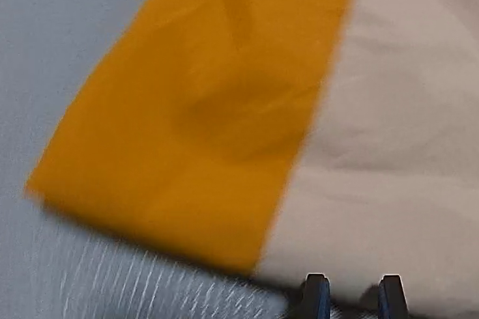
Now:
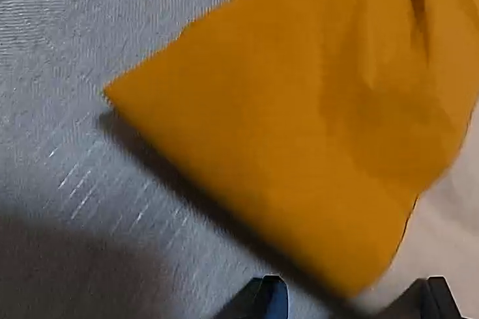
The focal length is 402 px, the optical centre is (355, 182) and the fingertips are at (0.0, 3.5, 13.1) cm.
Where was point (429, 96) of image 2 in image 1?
[266, 75]
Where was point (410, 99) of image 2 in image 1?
[247, 87]
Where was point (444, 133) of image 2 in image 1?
[295, 99]
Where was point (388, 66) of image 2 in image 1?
[215, 71]
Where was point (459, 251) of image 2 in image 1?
[364, 197]
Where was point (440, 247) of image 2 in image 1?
[335, 199]
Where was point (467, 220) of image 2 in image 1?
[363, 163]
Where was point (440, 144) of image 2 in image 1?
[294, 110]
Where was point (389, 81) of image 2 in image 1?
[219, 82]
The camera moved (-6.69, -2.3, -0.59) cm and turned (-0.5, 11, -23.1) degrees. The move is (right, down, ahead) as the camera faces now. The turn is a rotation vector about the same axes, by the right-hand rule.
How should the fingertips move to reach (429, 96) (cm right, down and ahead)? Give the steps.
Match in image 1: (266, 75)
Lens distortion: small
Corrected for the turn = (266, 75) rotated by (0.5, -11, 23.1) degrees = (236, 22)
Shift in x = 236 - 429 = -193 px
Pixels from centre = 236 - 355 = -119 px
Depth = (focal length * move right - pixels from centre * move ahead) / shift = (402 * (-6.69) - (-119) * (-0.59)) / (-193) = (-2689.38 - 70.21) / (-193) = -2759.59 / (-193) = 14.3 cm
Right of the camera = (x - centre x) * depth / focal length = (429 - 355) * 14.3 / 402 = 2.6 cm
Down from the camera = (y - centre y) * depth / focal length = (96 - 182) * 14.3 / 402 = -3.1 cm
Offset = (right, down, depth) - fingertips = (2.6, -3.1, 14.3) - (0.0, 3.5, 13.1) = (2.6, -6.6, 1.2) cm
Would closing now pinch that exact spot? no
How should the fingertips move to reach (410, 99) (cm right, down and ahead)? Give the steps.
Match in image 1: (247, 87)
Lens distortion: small
Corrected for the turn = (247, 87) rotated by (0.5, -11, 23.1) degrees = (212, 24)
Shift in x = 212 - 410 = -198 px
Pixels from centre = 212 - 355 = -143 px
Depth = (focal length * move right - pixels from centre * move ahead) / shift = (402 * (-6.69) - (-143) * (-0.59)) / (-198) = (-2689.38 - 84.37) / (-198) = -2773.75 / (-198) = 14.0 cm
Right of the camera = (x - centre x) * depth / focal length = (410 - 355) * 14.0 / 402 = 1.9 cm
Down from the camera = (y - centre y) * depth / focal length = (99 - 182) * 14.0 / 402 = -2.9 cm
Offset = (right, down, depth) - fingertips = (1.9, -2.9, 14.0) - (0.0, 3.5, 13.1) = (1.9, -6.4, 0.9) cm
Would closing now pinch that exact spot? no
